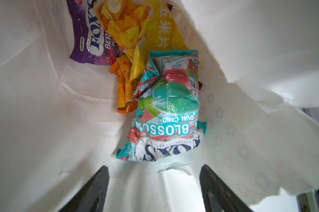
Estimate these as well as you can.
Q1. What's the distance between the gripper's fingertips and the teal packet located at (168, 111) in cm? Roughly is fine.
A1. ~5 cm

Q2. Along the hand's up/down axis, how far is the orange packet located at (122, 84) from the gripper's pointing line in cm? Roughly is fine.
A2. up by 2 cm

Q3. Where's the orange packet located at (122, 84) relative to the claw, left or right?
A3. left

